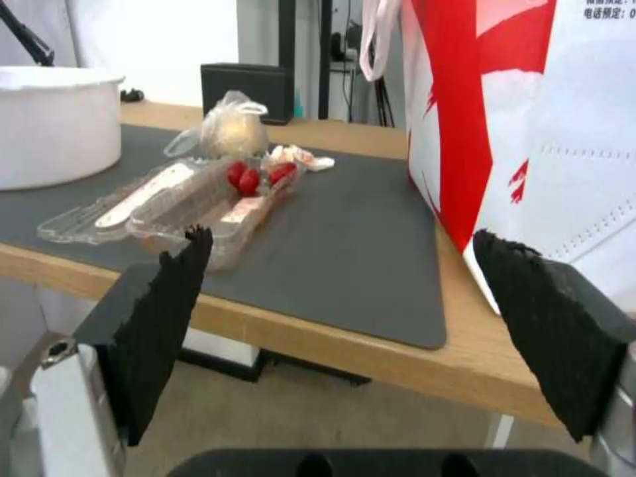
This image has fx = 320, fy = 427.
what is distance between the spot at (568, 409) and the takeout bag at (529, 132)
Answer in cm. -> Around 17.3 cm
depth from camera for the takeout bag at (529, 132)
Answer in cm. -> Around 21.4 cm
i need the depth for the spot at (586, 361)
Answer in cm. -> Around 7.9 cm
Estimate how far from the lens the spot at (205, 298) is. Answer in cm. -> Around 25.3 cm
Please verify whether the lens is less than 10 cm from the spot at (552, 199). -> Nope
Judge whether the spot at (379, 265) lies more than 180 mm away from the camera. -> Yep
